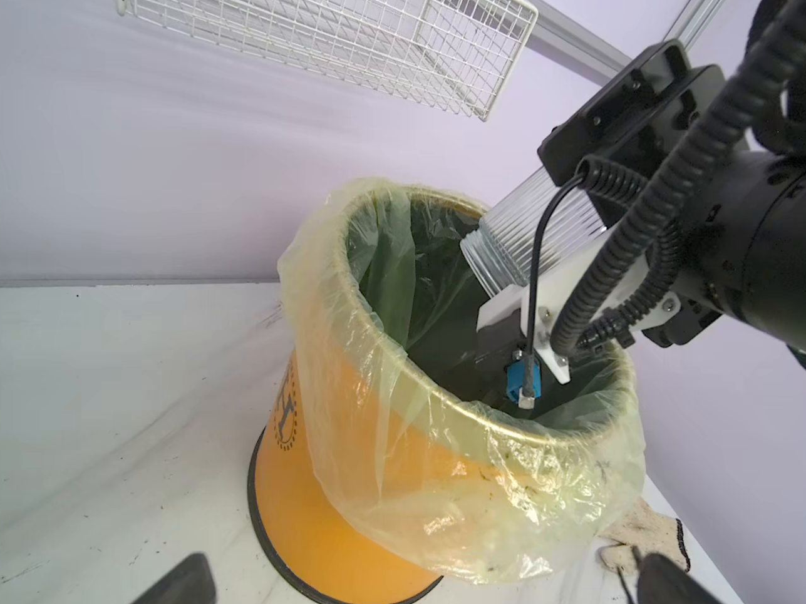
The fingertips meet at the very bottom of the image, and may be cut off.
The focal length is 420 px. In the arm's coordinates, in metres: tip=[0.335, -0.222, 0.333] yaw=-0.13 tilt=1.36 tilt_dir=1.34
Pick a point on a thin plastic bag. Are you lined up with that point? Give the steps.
Thin plastic bag: pixel (486, 489)
Spot straight below the gripper: below the picture
Offset right in the picture ≈ 0.058 m
Offset up in the picture ≈ 0.071 m
Picture right, in the arm's axes = (cos(yaw), sin(yaw)) = (cos(-0.13), sin(-0.13)) = (0.992, -0.130)
Picture up, in the arm's axes = (-sin(yaw), cos(yaw)) = (0.130, 0.992)
Move = offset right × picture right + offset up × picture up = 0.058 × (0.992, -0.130) + 0.071 × (0.130, 0.992) = (0.067, 0.063) m
New position = tip + move = (0.335, -0.222) + (0.067, 0.063) = (0.402, -0.159) m
Length of the move = √(0.067² + 0.063²) = 0.092 m
Lined up (within 0.02 m)? 0.092 ≥ 0.02, so no
